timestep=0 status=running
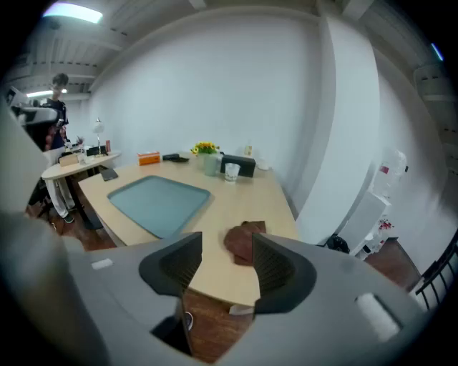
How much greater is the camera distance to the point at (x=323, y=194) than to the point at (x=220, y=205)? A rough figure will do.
0.40 m
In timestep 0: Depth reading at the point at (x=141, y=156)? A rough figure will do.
0.57 m
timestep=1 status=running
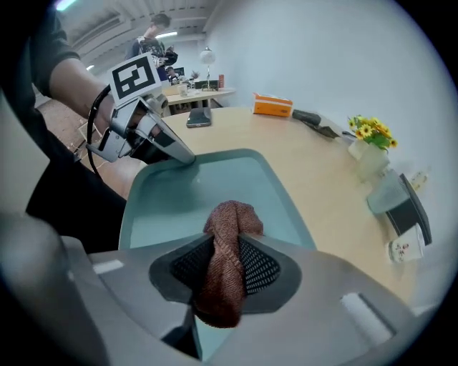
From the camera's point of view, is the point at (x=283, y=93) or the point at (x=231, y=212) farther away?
the point at (x=283, y=93)
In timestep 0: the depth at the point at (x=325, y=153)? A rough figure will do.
0.65 m
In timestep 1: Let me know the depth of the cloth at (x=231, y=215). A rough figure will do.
0.12 m
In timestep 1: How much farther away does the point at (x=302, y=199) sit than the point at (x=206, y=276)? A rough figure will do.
0.08 m
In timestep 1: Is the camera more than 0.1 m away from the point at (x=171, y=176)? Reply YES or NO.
YES
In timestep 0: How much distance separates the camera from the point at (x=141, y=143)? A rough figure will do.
1.25 m
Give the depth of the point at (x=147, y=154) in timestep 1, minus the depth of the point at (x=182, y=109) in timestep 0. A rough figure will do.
-0.82 m
